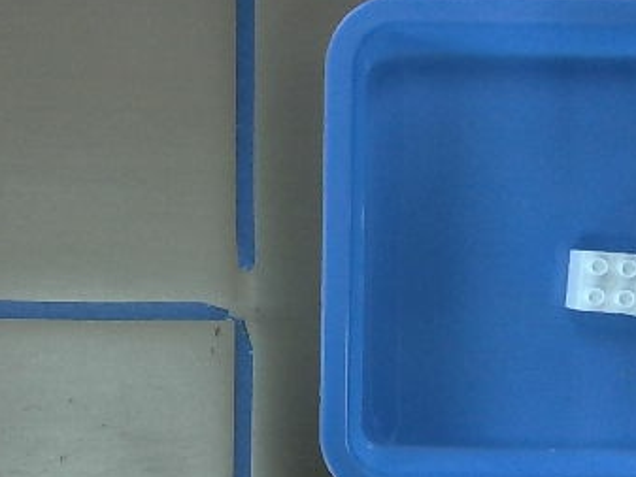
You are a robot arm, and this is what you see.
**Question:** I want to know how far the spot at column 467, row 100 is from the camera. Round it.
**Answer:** about 49 cm

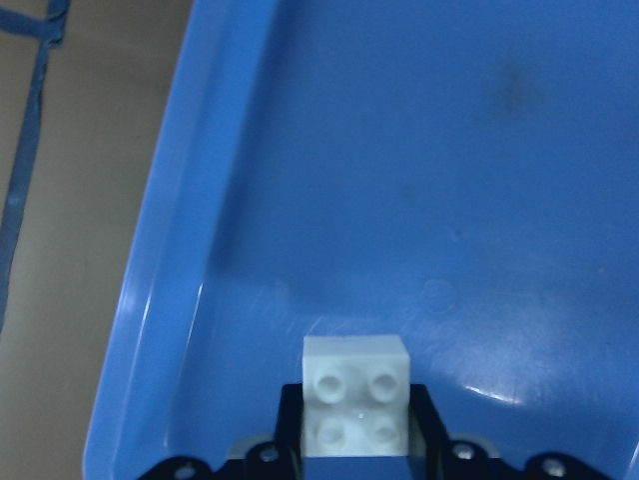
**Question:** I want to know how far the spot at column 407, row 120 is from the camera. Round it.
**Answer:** about 19 cm

